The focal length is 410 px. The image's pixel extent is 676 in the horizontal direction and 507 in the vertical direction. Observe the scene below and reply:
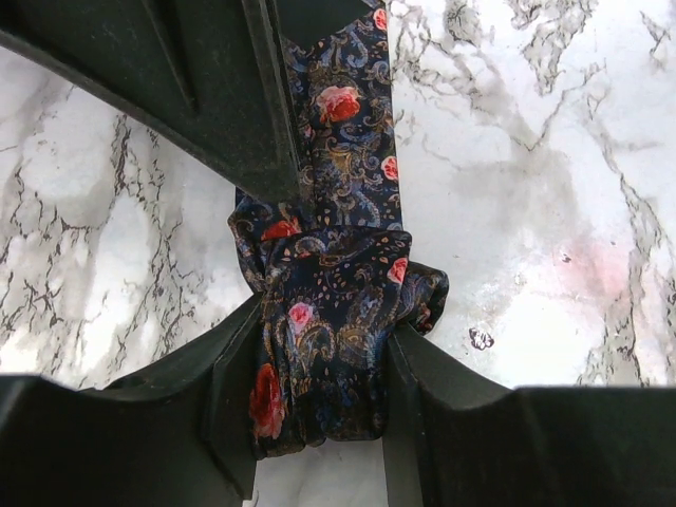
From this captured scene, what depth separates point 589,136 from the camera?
185mm

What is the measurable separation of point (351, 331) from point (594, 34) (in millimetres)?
199

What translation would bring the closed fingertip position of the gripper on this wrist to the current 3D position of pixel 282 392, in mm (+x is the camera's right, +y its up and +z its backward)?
(-11, -20, 29)

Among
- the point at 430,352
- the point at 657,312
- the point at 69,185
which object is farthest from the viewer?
the point at 69,185

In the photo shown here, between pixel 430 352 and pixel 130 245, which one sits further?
pixel 130 245

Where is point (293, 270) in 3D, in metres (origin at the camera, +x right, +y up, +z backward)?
(-0.016, -0.004, -0.137)

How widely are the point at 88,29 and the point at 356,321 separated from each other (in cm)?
9.8

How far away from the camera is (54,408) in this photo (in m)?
0.04

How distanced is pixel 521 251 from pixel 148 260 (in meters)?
0.16

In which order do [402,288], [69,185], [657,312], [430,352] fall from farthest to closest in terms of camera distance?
[69,185] → [657,312] → [402,288] → [430,352]

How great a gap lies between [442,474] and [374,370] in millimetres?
58

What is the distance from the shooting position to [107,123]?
7.79 inches

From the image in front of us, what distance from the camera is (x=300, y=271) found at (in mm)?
136

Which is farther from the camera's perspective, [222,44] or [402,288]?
[402,288]

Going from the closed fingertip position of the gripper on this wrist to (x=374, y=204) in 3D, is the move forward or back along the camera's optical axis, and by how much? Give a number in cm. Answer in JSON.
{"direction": "forward", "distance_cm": 2.0}

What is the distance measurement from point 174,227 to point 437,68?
0.475 ft

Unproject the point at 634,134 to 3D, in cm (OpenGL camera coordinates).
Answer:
(13.2, 5.6, -18.4)

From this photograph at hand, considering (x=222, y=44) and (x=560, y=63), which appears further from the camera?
(x=560, y=63)

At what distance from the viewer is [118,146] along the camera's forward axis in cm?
19.3

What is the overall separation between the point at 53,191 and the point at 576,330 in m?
0.23

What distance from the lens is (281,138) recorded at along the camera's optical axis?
0.368 ft

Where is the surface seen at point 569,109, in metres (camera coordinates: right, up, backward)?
(0.106, 0.069, -0.190)

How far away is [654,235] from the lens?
16.9 cm

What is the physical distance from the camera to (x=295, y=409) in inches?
4.71

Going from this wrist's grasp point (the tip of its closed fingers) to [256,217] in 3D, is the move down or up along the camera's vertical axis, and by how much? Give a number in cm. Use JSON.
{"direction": "up", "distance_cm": 3.5}

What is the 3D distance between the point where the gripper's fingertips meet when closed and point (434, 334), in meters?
0.04

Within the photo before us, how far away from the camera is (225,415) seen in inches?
3.06
